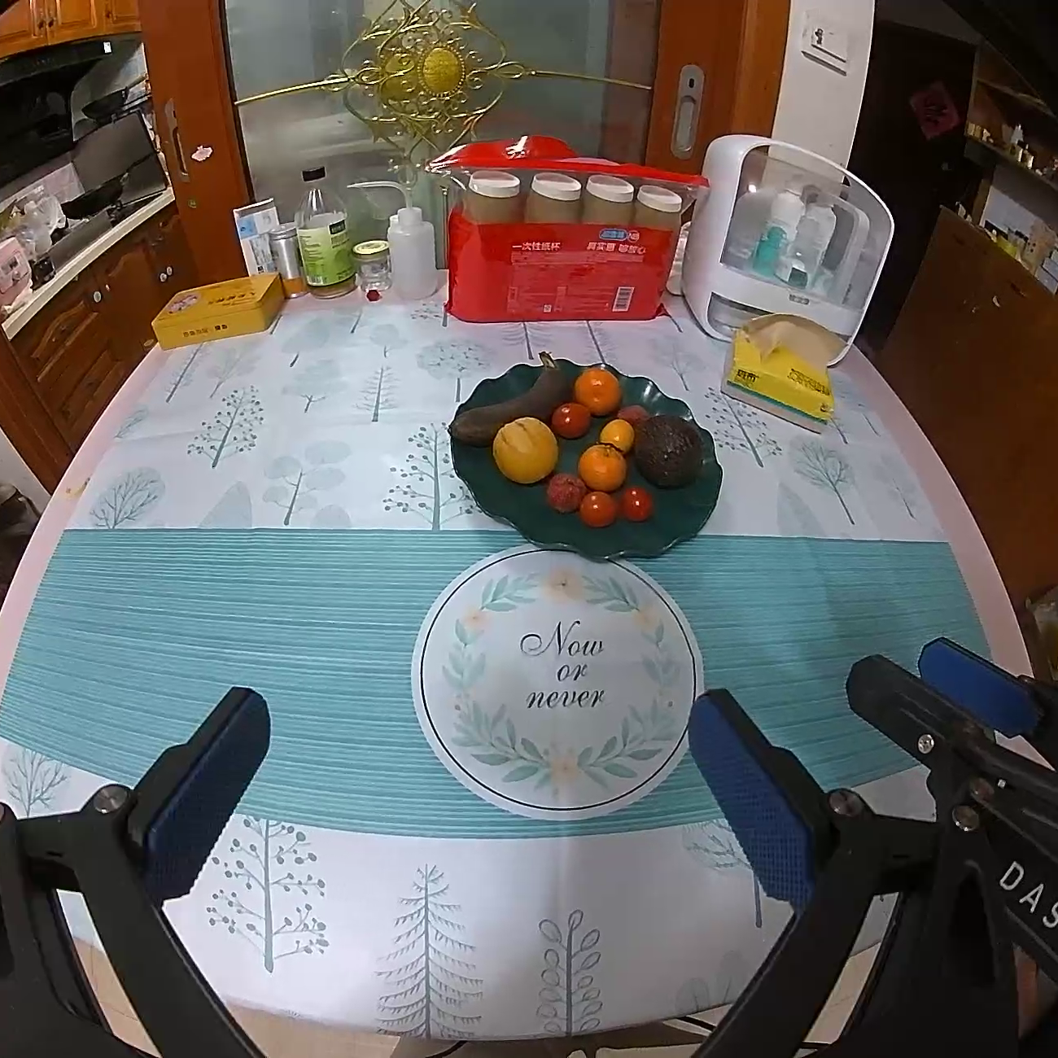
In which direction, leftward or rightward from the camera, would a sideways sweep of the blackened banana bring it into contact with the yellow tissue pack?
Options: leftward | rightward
rightward
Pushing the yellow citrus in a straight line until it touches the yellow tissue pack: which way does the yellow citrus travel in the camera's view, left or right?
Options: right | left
right
